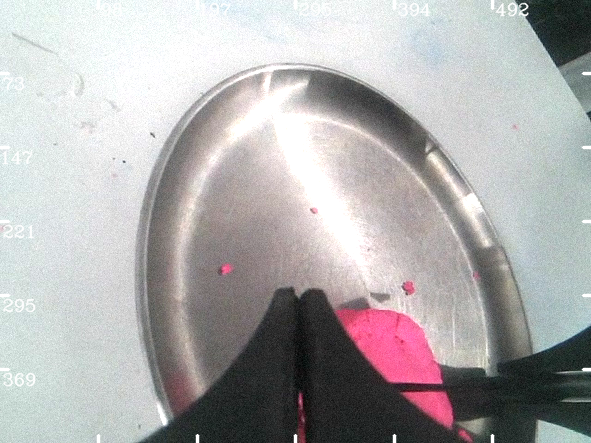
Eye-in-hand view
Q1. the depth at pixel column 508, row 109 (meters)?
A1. about 0.460 meters

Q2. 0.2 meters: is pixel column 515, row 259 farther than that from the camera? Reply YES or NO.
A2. YES

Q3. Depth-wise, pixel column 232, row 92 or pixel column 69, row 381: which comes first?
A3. pixel column 69, row 381

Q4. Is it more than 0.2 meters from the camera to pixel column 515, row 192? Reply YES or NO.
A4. YES

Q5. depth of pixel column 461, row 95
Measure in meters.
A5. about 0.411 meters

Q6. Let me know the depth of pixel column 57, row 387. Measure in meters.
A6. about 0.150 meters

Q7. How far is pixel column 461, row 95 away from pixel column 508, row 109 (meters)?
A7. about 0.081 meters

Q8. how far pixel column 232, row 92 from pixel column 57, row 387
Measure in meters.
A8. about 0.151 meters

